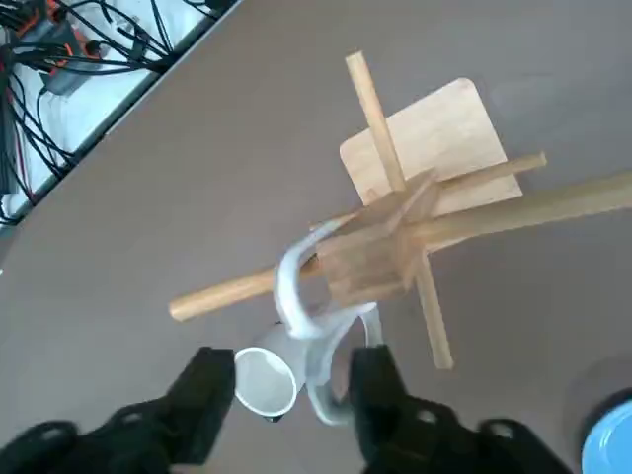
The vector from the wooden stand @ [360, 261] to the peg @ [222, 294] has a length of 64 millimetres.
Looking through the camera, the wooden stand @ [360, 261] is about 125 millimetres away.
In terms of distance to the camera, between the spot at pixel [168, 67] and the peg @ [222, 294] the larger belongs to the spot at pixel [168, 67].
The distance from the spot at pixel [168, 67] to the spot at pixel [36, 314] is 559 millimetres.
